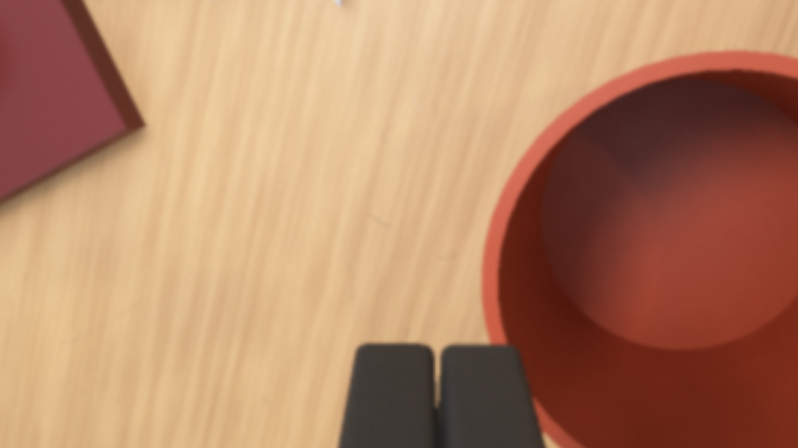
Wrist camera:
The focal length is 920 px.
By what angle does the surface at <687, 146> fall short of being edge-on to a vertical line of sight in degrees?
90°
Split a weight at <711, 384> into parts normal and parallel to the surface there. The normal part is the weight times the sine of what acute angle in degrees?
3°
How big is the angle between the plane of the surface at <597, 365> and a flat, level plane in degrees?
87°
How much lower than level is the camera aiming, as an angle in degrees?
74°
